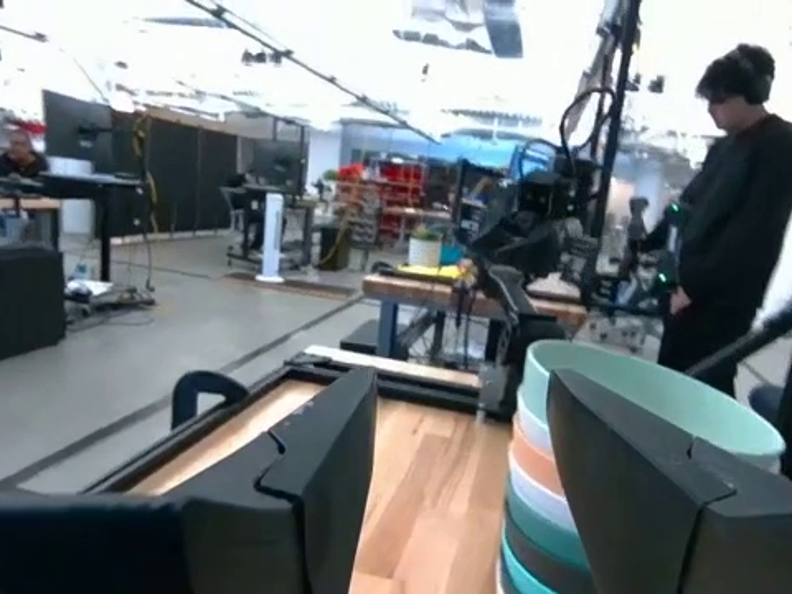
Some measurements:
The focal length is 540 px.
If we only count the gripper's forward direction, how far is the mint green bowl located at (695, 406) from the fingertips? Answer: 8.5in
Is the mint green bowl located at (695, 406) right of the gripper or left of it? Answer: Right
